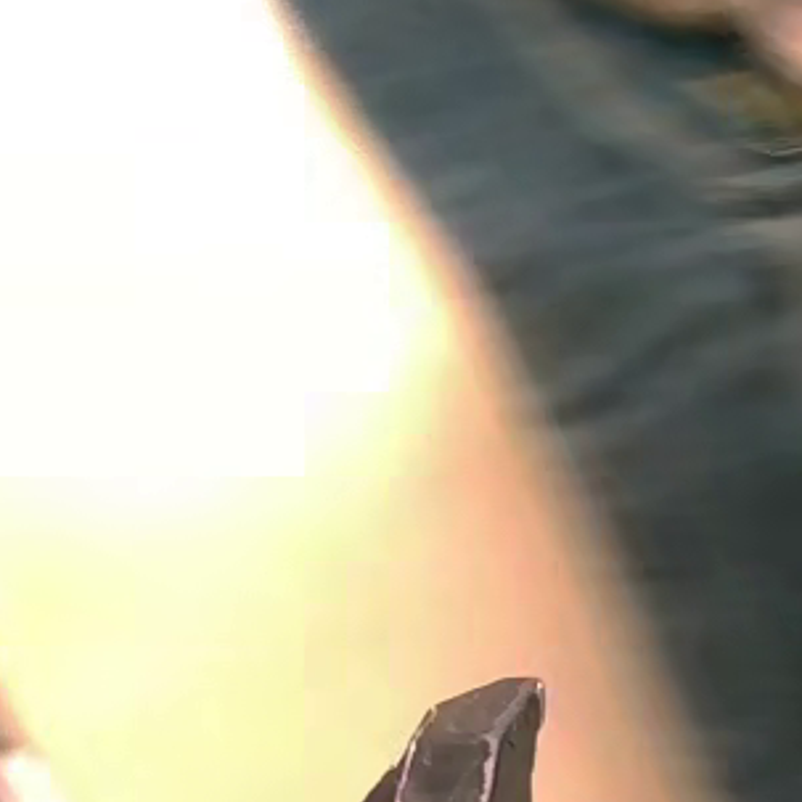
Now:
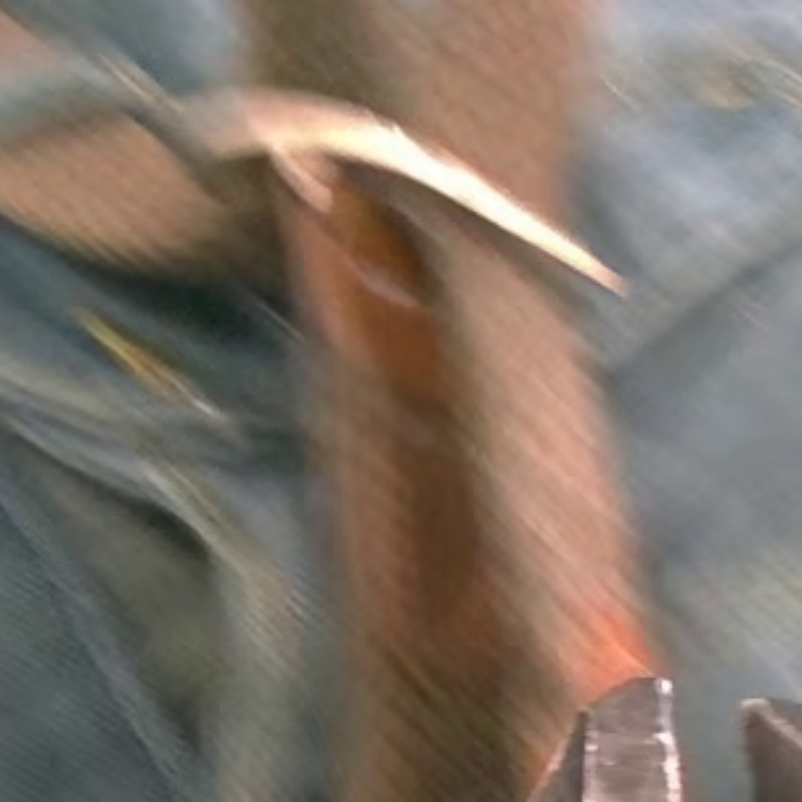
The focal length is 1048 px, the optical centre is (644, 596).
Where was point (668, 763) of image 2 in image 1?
on the gripper
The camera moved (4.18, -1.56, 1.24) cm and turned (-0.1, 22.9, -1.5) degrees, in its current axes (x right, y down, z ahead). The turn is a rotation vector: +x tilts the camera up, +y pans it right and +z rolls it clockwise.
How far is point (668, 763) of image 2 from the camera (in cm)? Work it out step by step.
Match in image 1: it moves with the camera, so can't triangulate
Depth ≈ 7.8 cm
